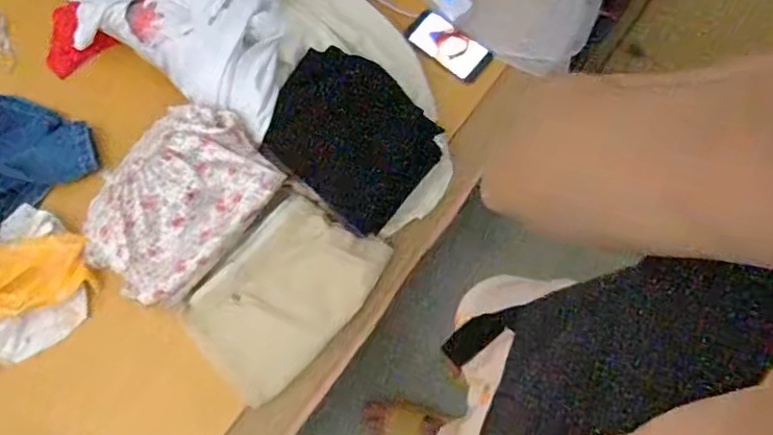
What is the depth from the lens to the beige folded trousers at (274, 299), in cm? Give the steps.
Edge pixels: (387, 242), (240, 399)
Actual size parallel to the image plane ≈ 29.4 cm
Size in pixels = √((387 − 240)² + (399 − 242)²) = 215 px
Focal length ≈ 580 px
Depth = focal length × actual size ÷ size in pixels = 580 × 29.4 ÷ 215 = 79.3 cm
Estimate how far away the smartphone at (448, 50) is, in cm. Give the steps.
Edge pixels: (414, 21), (482, 71)
Actual size parallel to the image plane ≈ 13.8 cm
Size in pixels = √((482 − 414)² + (71 − 21)²) = 84 px
Depth = focal length × actual size ÷ size in pixels = 580 × 13.8 ÷ 84 = 95.3 cm
